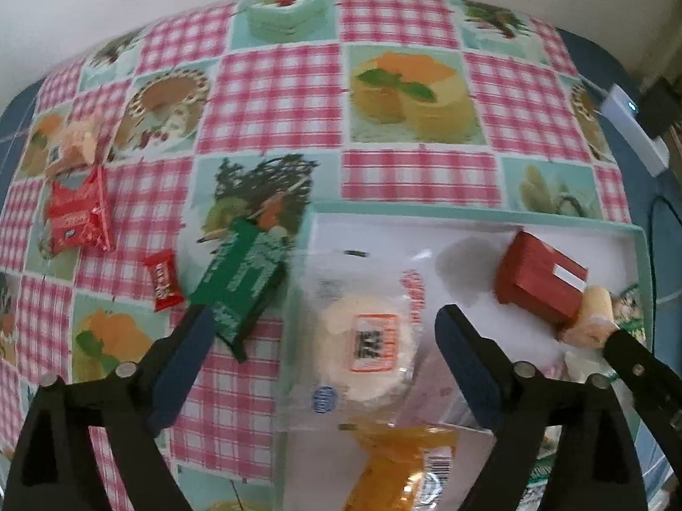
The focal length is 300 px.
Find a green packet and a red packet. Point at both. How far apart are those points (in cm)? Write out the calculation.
Green packet: at (238, 283), depth ~ 17.2 cm
Red packet: at (161, 266), depth ~ 19.0 cm
Difference in the image plane ~ 6.4 cm
Depth difference = 19.0 - 17.2 = 1.8 cm
Distance = sqrt(difference in the image plane**2 + depth difference**2) = sqrt(6.4**2 + 1.8**2) = 6.6 cm
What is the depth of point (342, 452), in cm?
15.2
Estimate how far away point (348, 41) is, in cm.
25.3
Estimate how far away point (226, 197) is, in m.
0.219
